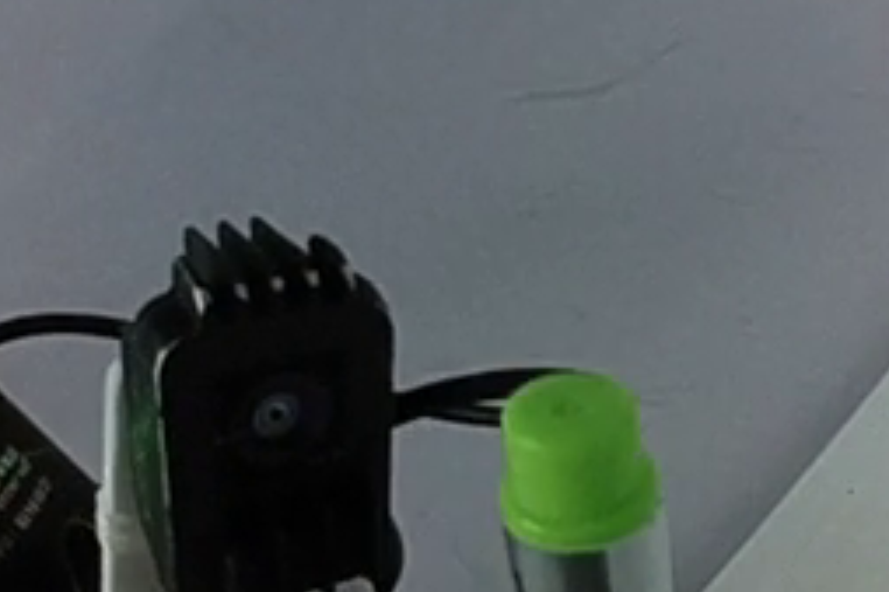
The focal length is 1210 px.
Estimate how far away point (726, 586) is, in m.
0.723
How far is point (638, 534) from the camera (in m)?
0.076
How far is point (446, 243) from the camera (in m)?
0.714
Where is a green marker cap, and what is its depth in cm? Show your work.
Position in the image: (582, 488)
Opposite edges: (581, 373), (581, 551)
Span in pixels = 551 - 373 = 178 px
Real span ≈ 1.2 cm
Distance = focal length × real span / span in pixels = 1210 × 1.2 / 178 = 8.2 cm
